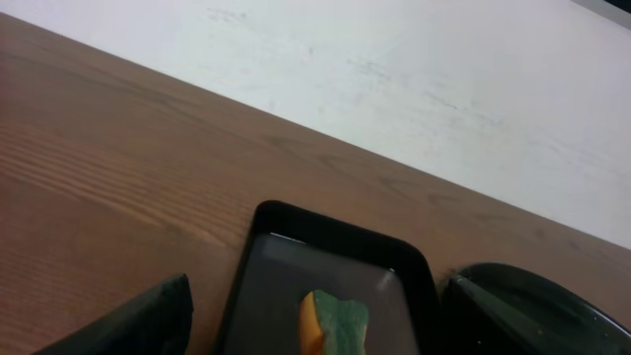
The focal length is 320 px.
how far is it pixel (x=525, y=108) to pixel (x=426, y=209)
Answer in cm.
28cm
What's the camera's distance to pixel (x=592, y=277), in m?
0.55m
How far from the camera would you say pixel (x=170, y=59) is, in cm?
52cm
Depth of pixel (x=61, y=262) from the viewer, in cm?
24cm
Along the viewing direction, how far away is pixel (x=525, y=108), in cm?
58cm
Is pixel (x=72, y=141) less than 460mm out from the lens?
yes
